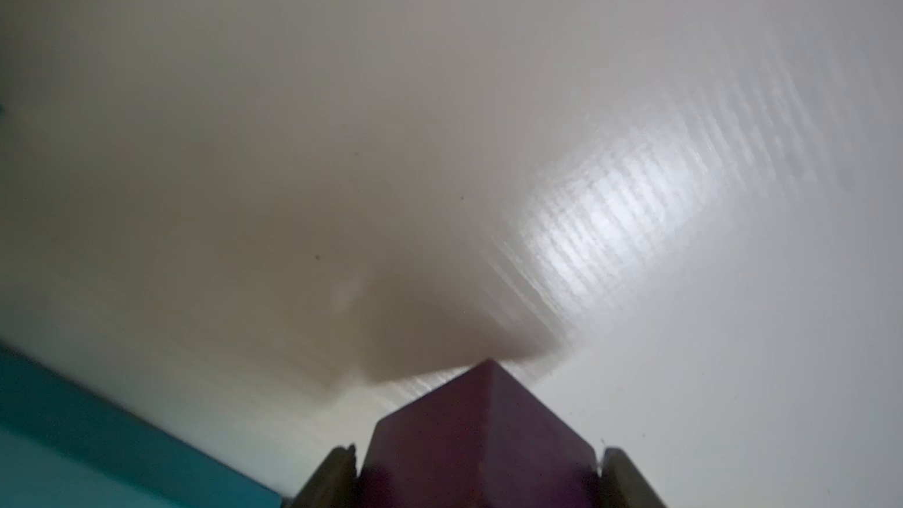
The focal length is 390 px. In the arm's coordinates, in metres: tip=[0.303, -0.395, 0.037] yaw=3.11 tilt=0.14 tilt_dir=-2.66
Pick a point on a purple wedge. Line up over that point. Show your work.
Purple wedge: pixel (482, 463)
Going straight down, the gripper lands at: (478, 468)
Gap right in the picture ≈ -0.002 m
Gap up in the picture ≈ 0.026 m
Picture right, in the arm's axes = (cos(yaw), sin(yaw)) = (cos(3.11), sin(3.11)) = (-1.000, 0.032)
Picture up, in the arm's axes = (-sin(yaw), cos(yaw)) = (-0.032, -1.000)
Move = gap right × picture right + gap up × picture up = -0.002 × (-1.000, 0.032) + 0.026 × (-0.032, -1.000) = (0.001, -0.026) m
Goal = tip + move = (0.303, -0.395) + (0.001, -0.026) = (0.304, -0.421) m
Distance to move = √(0.001² + (-0.026)²) = 0.026 m
Lined up before moving (within 0.02 m)? 0.026 ≥ 0.02, so no
